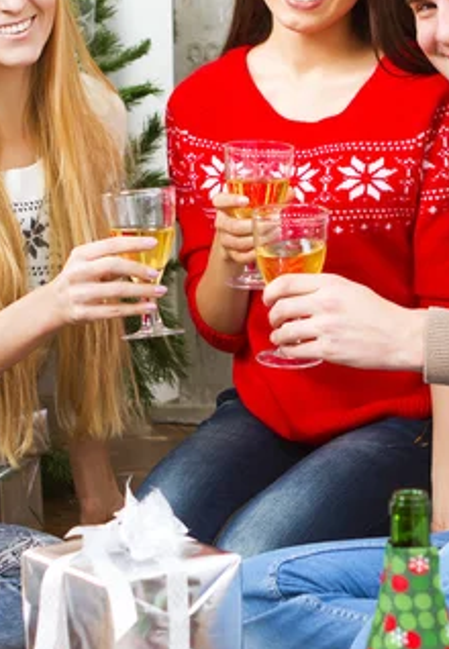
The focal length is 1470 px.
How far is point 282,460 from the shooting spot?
2.37 meters

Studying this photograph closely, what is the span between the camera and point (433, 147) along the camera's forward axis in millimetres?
2254

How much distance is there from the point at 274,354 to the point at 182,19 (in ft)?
8.31

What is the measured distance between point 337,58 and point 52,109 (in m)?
0.46

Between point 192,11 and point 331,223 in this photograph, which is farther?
point 192,11

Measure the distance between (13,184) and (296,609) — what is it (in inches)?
34.8

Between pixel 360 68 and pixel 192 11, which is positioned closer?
pixel 360 68

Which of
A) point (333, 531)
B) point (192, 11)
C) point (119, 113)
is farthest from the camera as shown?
point (192, 11)

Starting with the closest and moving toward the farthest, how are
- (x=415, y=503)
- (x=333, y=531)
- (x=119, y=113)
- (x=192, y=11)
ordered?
(x=415, y=503), (x=333, y=531), (x=119, y=113), (x=192, y=11)

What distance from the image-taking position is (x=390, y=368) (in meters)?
1.82

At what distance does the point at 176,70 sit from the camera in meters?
4.31

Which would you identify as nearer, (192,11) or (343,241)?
(343,241)

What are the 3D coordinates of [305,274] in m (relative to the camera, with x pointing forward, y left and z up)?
(1.82, -0.10, 0.06)

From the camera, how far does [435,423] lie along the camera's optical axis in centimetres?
220

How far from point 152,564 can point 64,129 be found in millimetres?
1039

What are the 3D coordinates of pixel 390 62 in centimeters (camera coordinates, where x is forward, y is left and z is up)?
(232, -26, 42)

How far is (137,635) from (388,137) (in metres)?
1.05

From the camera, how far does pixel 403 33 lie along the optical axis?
230 centimetres

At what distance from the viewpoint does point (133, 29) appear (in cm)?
473

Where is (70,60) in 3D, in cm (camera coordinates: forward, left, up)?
(237, 25, 42)

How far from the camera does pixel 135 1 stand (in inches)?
186

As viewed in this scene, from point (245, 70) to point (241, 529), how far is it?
0.76 meters

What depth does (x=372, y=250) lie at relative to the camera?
228 centimetres
